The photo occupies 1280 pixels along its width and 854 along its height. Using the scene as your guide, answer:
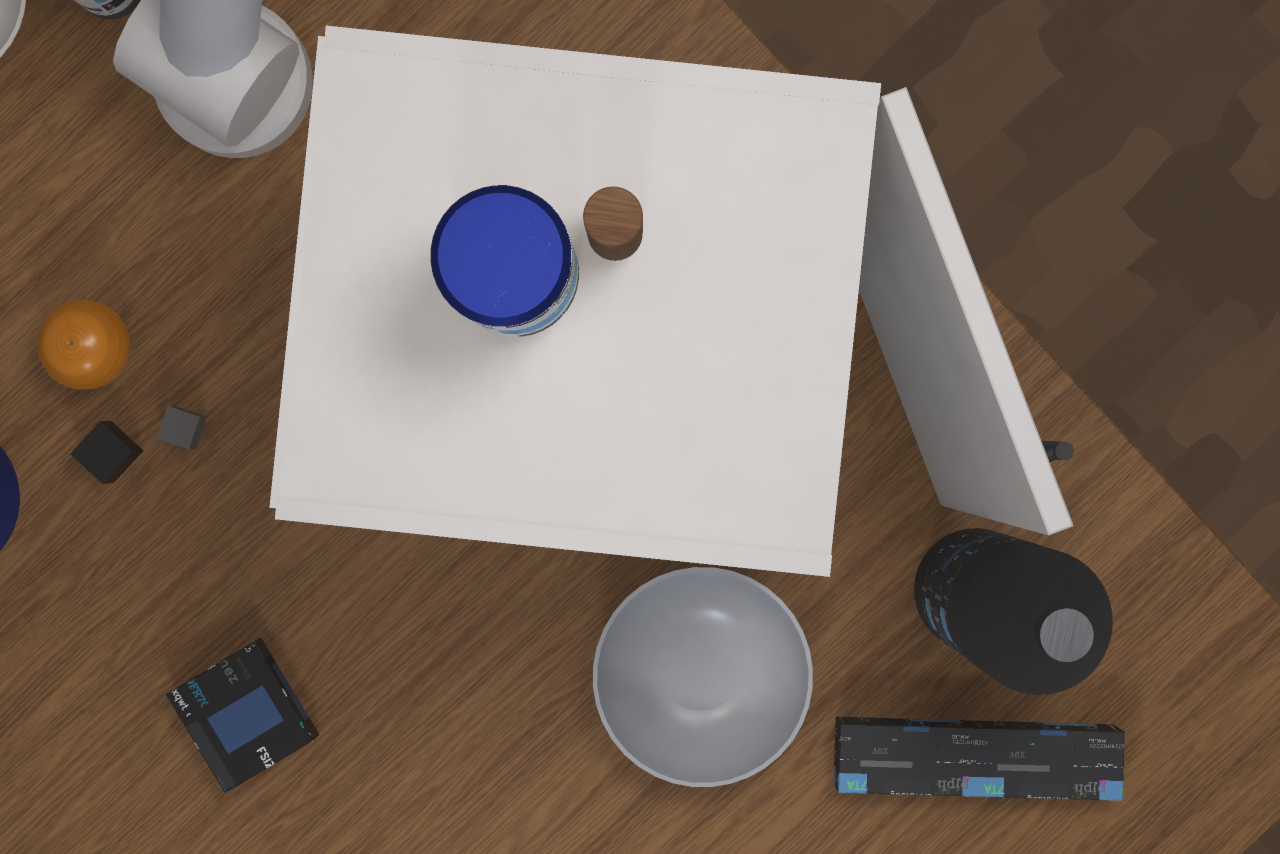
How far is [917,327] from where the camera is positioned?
1.25m

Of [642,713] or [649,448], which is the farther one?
[642,713]

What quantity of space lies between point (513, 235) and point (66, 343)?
1.842 ft

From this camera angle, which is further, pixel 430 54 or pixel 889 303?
pixel 889 303

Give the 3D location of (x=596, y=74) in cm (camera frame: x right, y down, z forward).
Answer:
(-2.3, -18.4, 107.1)

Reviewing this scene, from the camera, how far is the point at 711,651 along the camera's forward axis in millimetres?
1455

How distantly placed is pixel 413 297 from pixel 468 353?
1.62 inches

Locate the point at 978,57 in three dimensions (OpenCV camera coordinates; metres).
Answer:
(0.371, -0.405, 2.243)

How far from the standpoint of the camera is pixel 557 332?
1.07 m

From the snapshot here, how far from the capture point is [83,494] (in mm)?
1458

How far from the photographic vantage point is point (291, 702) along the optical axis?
1.43 m

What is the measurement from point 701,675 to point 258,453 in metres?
0.35

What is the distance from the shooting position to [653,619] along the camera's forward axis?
4.750 ft

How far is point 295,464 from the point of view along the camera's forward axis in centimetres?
107.2

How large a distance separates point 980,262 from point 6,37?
1.15m

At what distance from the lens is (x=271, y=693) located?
1431 millimetres

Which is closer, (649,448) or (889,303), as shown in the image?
(649,448)
